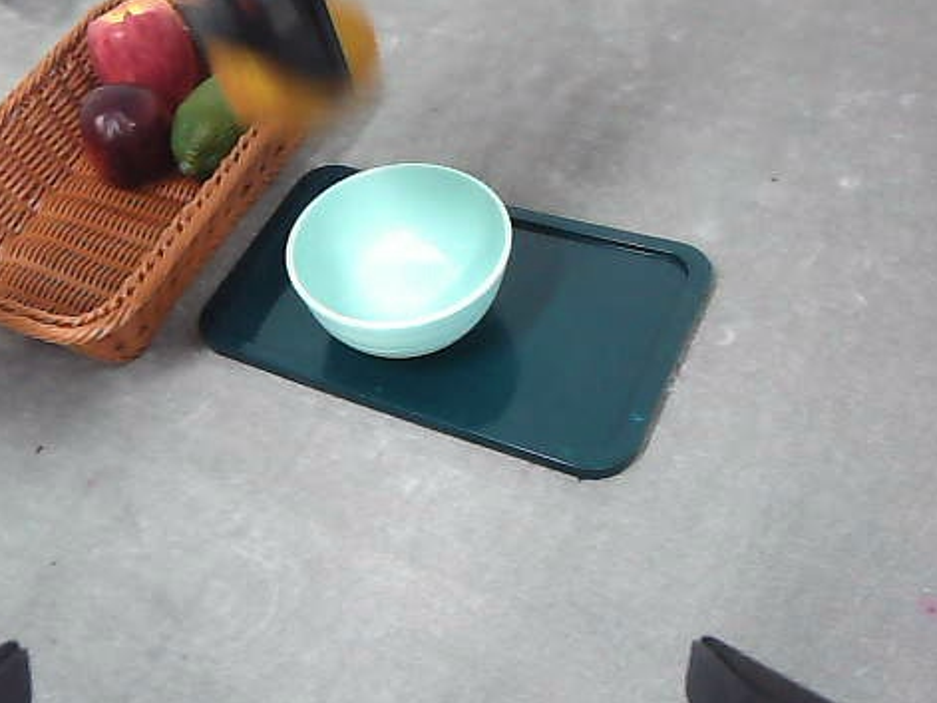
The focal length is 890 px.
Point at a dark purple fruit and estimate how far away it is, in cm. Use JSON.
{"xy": [124, 116], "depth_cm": 55.9}
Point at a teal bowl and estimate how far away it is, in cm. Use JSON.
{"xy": [396, 255], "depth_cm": 52.1}
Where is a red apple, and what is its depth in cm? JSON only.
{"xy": [140, 42], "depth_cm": 58.5}
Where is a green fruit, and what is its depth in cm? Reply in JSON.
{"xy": [207, 128], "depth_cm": 55.5}
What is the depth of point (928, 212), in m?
0.509
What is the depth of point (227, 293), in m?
0.551
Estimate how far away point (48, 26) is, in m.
0.751
